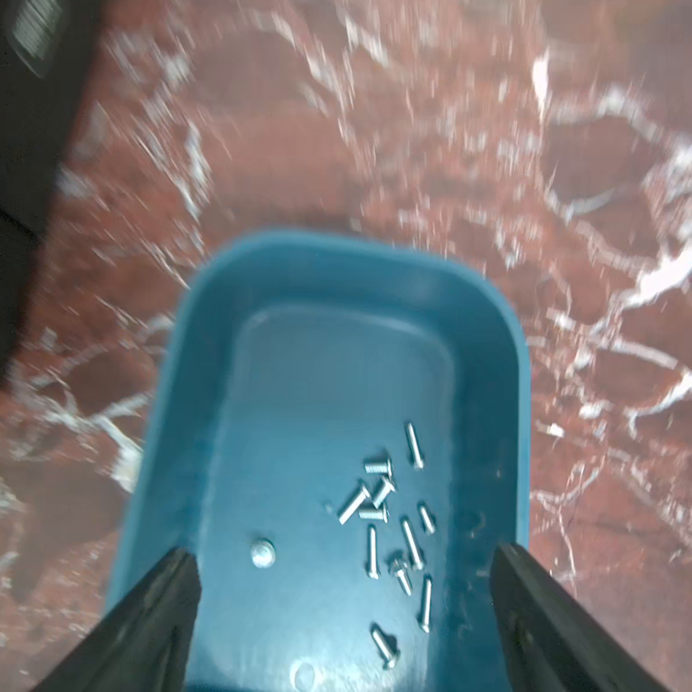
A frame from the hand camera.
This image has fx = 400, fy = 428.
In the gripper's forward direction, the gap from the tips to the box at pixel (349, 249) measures 12.6 cm.
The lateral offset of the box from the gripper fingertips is 0.3 cm right.
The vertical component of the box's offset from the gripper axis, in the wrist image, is 3.8 cm up.
